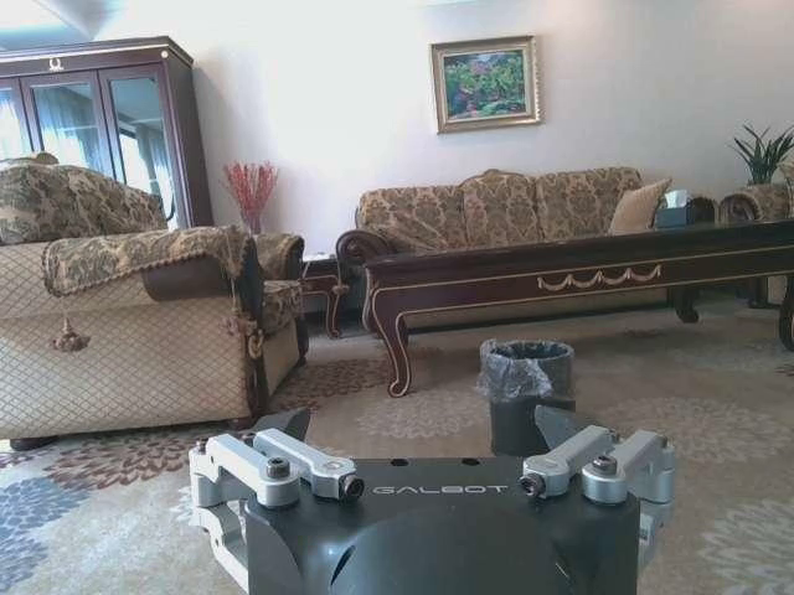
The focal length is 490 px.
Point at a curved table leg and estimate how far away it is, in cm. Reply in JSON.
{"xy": [685, 296], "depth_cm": 245.6}
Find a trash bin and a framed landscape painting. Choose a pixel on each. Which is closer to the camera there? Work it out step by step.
Trash bin: at (525, 374), depth ≈ 113.6 cm
Framed landscape painting: at (484, 77), depth ≈ 363.5 cm
Depths: 113.6 < 363.5
Closer: trash bin
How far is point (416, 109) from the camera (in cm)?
367.1
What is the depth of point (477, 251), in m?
1.650
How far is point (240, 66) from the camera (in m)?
3.612
